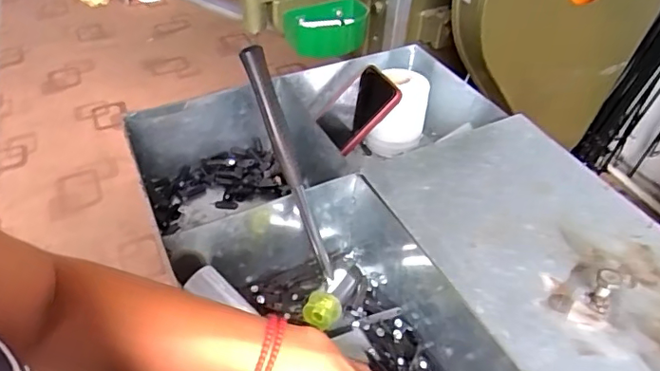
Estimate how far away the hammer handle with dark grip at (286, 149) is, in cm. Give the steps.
Endpoints: (248, 46), (330, 279)
Actual size ≈ 23.7 cm
Size in pixels = √((330 − 248)² + (279 − 46)²) = 247 px
Focal length ≈ 540 px
Depth = focal length × actual size ÷ size in pixels = 540 × 23.7 ÷ 247 = 51.8 cm
